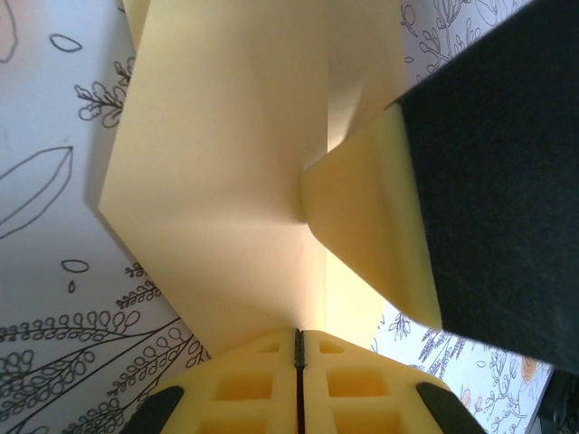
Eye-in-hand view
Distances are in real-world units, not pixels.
Prompt: Give an estimate of the distance between the spot at pixel column 298, row 309 and the spot at pixel column 434, row 130.
Response: Looks like 0.068m.

Prompt: From this vantage point, how far off is the spot at pixel column 191, row 200?
Response: About 0.078m.

Prompt: What's the z-distance of the spot at pixel column 320, row 199 from the camera?
Response: The spot at pixel column 320, row 199 sits about 0.082m away.

Prompt: Camera-to-spot at pixel column 286, row 200 range?
Response: About 0.094m.

